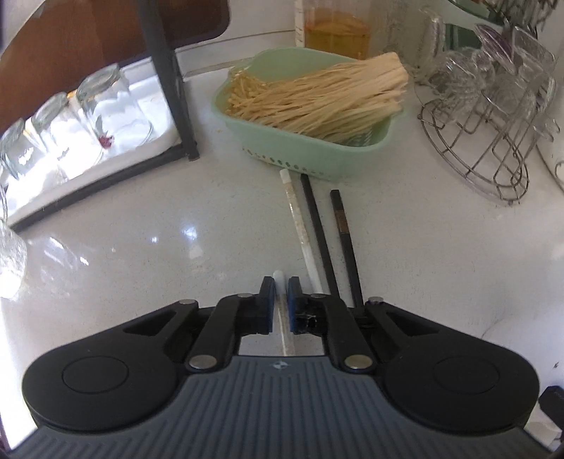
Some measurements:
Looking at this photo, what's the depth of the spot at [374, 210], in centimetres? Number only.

20.6

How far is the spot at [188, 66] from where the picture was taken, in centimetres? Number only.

30.5

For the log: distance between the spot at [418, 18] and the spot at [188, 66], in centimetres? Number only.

30.7

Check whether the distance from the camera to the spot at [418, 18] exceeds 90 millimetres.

Yep.

